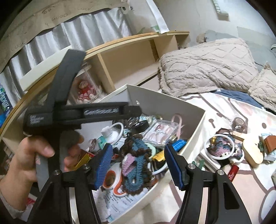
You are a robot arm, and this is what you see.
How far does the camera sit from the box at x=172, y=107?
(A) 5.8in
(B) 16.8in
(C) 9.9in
C
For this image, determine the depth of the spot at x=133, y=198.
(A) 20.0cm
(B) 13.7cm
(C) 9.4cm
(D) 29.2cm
B
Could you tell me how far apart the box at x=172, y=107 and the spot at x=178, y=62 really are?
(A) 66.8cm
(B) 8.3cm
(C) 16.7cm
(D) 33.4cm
D
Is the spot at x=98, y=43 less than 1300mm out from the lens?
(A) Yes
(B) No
A
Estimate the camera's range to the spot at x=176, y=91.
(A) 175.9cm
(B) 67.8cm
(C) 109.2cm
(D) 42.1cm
D
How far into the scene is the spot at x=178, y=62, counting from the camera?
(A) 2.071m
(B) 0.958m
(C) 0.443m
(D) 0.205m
C
